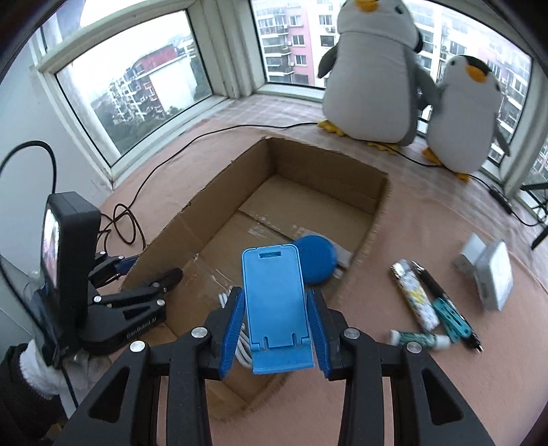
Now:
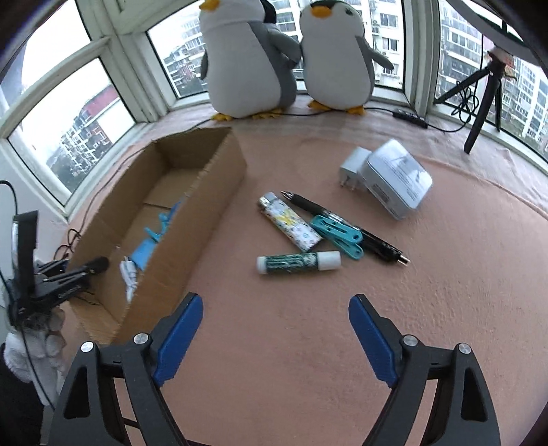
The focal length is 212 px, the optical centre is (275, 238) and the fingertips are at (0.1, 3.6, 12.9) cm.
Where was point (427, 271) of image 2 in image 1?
[489, 358]
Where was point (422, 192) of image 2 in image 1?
[507, 294]
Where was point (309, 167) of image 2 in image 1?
[429, 235]
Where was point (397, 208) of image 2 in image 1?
[489, 305]
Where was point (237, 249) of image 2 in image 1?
[365, 311]
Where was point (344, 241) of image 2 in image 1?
[457, 331]
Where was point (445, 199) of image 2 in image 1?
[514, 297]
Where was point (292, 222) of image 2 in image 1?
[421, 301]
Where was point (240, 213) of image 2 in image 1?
[369, 270]
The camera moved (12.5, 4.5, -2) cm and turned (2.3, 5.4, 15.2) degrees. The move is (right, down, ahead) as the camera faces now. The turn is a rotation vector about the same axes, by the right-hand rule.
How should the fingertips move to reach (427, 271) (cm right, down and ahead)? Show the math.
Match in image 1: (489, 358)
Lens distortion: too large to triangulate
Estimated depth ≈ 15.6 cm
Right of the camera ≈ 14.0 cm
Down from the camera ≈ 3.0 cm
Offset = (right, down, depth) − fingertips = (14.0, 3.0, 15.6) − (0.1, 3.6, 12.9) = (13.9, -0.6, 2.7) cm
If I closed now, would that point be between the fingertips? no
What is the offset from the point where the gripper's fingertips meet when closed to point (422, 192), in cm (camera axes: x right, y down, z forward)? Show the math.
Match in image 1: (507, 294)
Lens distortion: too large to triangulate
Estimated depth ≈ 17.0 cm
Right of the camera ≈ 14.7 cm
Down from the camera ≈ -4.6 cm
Offset = (right, down, depth) − fingertips = (14.7, -4.6, 17.0) − (0.1, 3.6, 12.9) = (14.6, -8.2, 4.1) cm
If I closed now, would that point be between the fingertips? no
